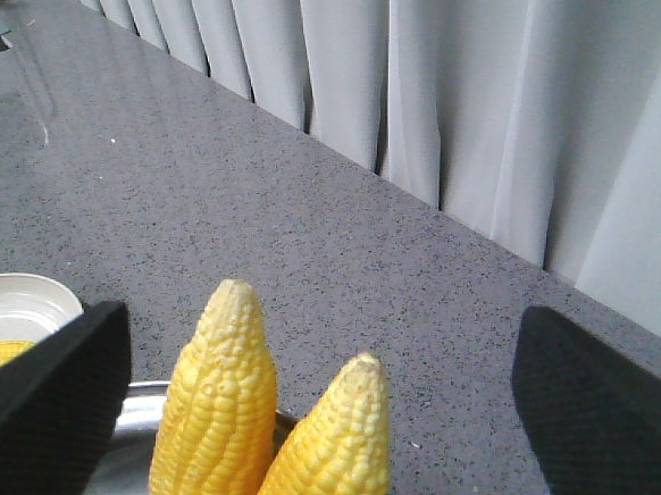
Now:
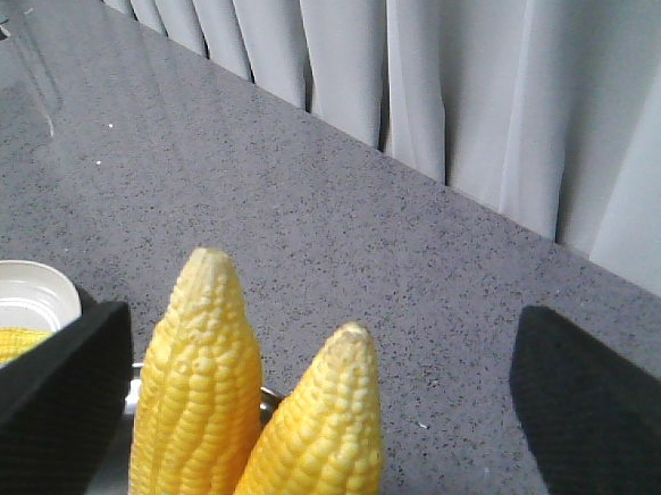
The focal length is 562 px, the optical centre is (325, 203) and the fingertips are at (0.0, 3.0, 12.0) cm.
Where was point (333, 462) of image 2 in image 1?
[347, 480]
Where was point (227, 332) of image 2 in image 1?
[250, 357]
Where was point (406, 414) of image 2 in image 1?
[399, 434]
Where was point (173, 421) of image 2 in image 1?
[197, 439]
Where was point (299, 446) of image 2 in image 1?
[316, 465]
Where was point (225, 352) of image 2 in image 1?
[247, 376]
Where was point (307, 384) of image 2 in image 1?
[323, 408]
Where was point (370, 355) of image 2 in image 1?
[382, 384]
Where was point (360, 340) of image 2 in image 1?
[374, 369]
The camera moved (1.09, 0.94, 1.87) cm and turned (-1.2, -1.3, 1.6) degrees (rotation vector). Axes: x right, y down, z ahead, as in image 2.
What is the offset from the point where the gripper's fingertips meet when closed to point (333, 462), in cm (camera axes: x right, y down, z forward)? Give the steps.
Same point in image 1: (347, 480)
Lens distortion: small
Corrected for the turn = (347, 480) rotated by (1.2, 1.3, -1.6) degrees = (367, 465)
Shift in x = 367 - 333 = 34 px
Pixels from centre = 367 - 325 = 42 px
Depth = (focal length * move right - pixels from centre * move ahead) / shift = (562 * 1.09 - 42 * 1.87) / 34 = (612.58 - 78.54) / 34 = 534.04 / 34 = 15.7 cm
Right of the camera = (x - centre x) * depth / focal length = (333 - 325) * 15.7 / 562 = 0.2 cm
Down from the camera = (y - centre y) * depth / focal length = (462 - 203) * 15.7 / 562 = 7.2 cm
From the fingertips = (right, down, depth) - fingertips = (0.2, 7.2, 15.7) - (0.0, 3.0, 12.0) = (0.2, 4.2, 3.7) cm
Between the fingers? no
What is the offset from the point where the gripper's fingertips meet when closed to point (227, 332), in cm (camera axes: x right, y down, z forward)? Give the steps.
Same point in image 1: (250, 357)
Lens distortion: small
Corrected for the turn = (250, 357) rotated by (1.2, 1.3, -1.6) degrees = (267, 346)
Shift in x = 267 - 227 = 40 px
Pixels from centre = 267 - 325 = -58 px
Depth = (focal length * move right - pixels from centre * move ahead) / shift = (562 * 1.09 - (-58) * 1.87) / 40 = (612.58 - (-108.46)) / 40 = 721.04 / 40 = 18.0 cm
Right of the camera = (x - centre x) * depth / focal length = (227 - 325) * 18.0 / 562 = -3.1 cm
Down from the camera = (y - centre y) * depth / focal length = (332 - 203) * 18.0 / 562 = 4.1 cm
From the fingertips = (right, down, depth) - fingertips = (-3.1, 4.1, 18.0) - (0.0, 3.0, 12.0) = (-3.1, 1.1, 6.0) cm
Between the fingers? no
